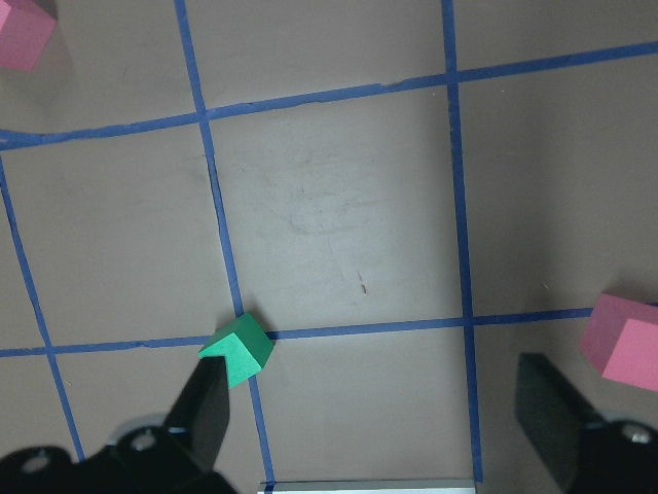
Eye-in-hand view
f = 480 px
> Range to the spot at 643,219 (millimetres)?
442
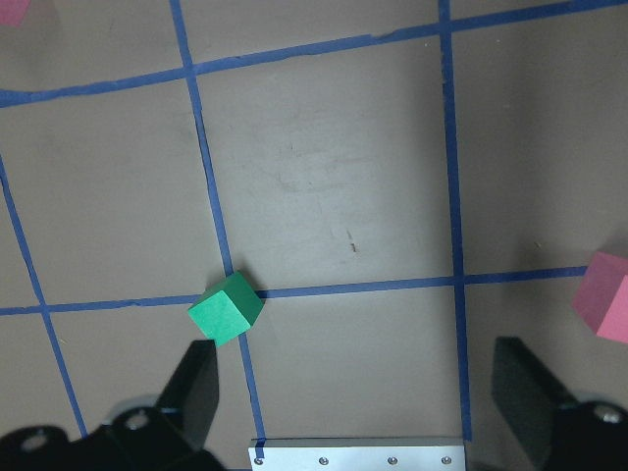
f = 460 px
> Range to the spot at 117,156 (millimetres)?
476
